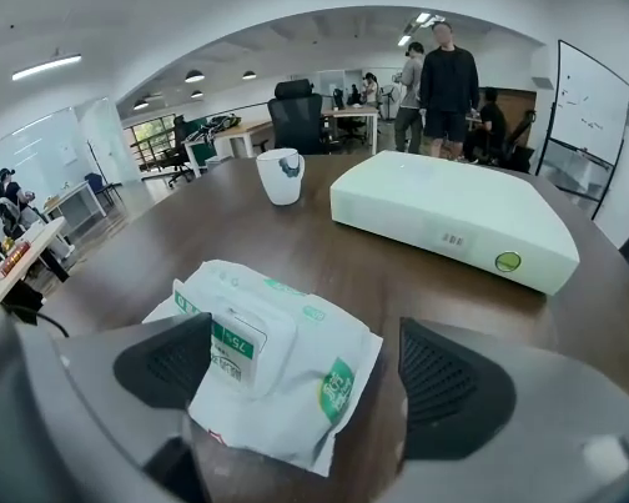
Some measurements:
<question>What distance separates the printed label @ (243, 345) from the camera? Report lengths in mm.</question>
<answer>around 127 mm</answer>
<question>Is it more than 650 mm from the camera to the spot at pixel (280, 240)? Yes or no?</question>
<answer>no</answer>
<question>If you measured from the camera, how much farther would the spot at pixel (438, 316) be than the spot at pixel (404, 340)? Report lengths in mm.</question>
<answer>around 84 mm</answer>
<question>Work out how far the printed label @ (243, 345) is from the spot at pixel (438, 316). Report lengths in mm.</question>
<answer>around 178 mm</answer>
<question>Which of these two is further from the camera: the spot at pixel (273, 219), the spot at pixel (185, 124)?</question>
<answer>the spot at pixel (185, 124)</answer>
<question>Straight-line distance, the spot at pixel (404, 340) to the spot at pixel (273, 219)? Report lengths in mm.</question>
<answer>around 282 mm</answer>
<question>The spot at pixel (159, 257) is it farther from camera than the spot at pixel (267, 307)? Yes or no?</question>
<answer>yes</answer>
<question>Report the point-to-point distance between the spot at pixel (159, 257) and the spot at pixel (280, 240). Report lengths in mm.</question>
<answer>around 221 mm</answer>
